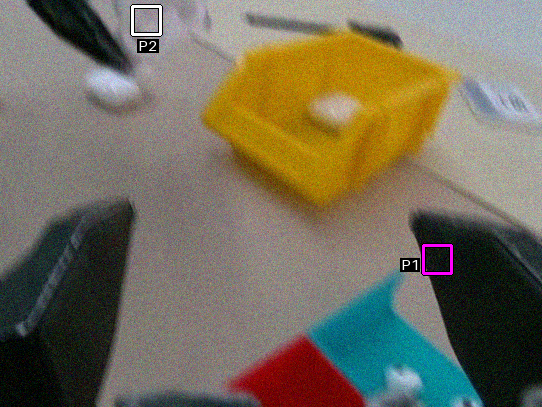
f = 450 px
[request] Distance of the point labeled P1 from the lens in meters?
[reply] ~0.093 metres.
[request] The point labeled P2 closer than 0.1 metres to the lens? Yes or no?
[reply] No.
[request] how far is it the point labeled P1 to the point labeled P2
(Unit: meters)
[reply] ~0.181 metres.
